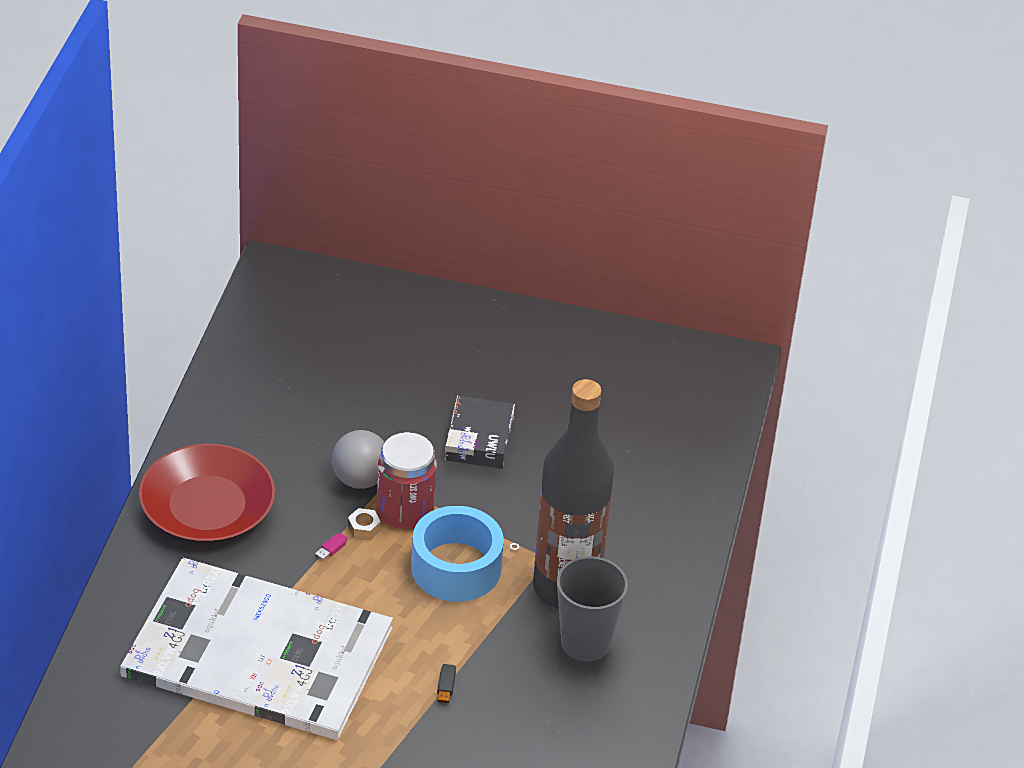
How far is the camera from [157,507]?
325.0cm

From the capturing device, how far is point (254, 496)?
3275 millimetres

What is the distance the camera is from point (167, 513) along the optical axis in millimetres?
3251

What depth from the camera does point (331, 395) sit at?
3414mm

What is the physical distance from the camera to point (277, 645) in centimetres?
310.7

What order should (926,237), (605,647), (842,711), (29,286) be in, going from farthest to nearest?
(926,237), (842,711), (29,286), (605,647)

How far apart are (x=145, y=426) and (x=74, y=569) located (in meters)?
0.629

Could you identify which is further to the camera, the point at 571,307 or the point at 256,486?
the point at 571,307

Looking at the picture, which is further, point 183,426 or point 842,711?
point 842,711

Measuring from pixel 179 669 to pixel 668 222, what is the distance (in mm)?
816

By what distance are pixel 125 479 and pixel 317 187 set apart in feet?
2.104

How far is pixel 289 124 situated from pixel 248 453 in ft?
1.392

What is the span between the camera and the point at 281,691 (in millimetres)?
3061

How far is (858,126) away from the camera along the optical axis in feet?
16.491

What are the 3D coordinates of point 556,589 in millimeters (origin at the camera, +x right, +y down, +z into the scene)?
(49, 226, 3171)

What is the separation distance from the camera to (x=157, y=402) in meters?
4.433

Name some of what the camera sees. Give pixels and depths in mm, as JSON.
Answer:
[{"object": "book", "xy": [258, 648], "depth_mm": 3102}, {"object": "cup", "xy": [589, 605], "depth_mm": 3154}]

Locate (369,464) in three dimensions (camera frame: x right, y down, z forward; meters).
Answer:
(-0.161, 0.091, 3.262)
